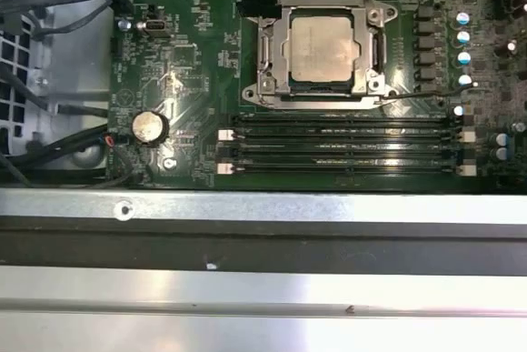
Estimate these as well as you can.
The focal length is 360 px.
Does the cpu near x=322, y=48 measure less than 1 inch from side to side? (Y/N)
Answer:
N.
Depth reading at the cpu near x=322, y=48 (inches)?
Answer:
It's roughly 9.3 inches from the lens.
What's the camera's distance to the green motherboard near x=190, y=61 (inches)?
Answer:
The camera is 9.7 inches from the green motherboard near x=190, y=61.
